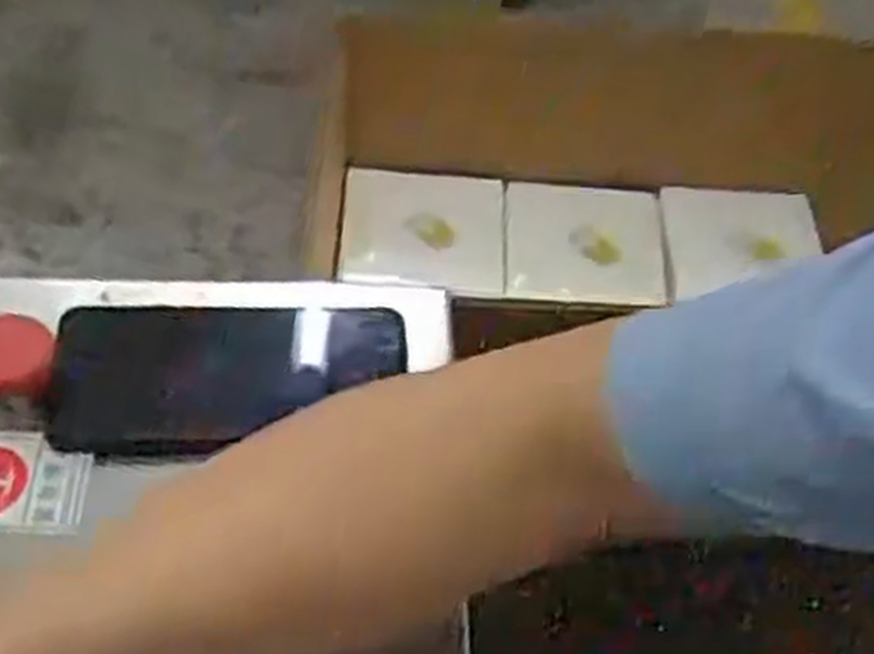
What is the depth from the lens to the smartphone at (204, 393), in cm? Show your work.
Opposite edges: (51, 372), (404, 372)
Real span across the view ≈ 16.3 cm
Span in pixels = 404 - 51 = 353 px
Focal length ≈ 1170 px
Depth = focal length * real span / span in pixels = 1170 * 16.3 / 353 = 54.0 cm
